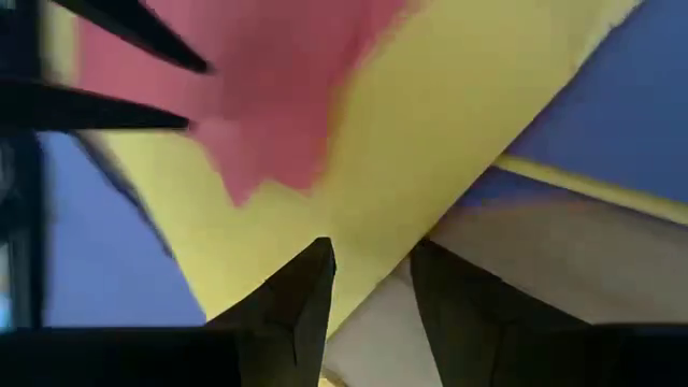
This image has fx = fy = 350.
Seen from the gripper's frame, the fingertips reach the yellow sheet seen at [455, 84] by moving 1.9cm right, 5.1cm up and 0.0cm forward.
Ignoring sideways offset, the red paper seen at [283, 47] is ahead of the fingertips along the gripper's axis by 3.8cm.
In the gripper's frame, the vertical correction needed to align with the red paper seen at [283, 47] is 6.1cm up.
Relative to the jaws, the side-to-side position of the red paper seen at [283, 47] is 3.2cm left.
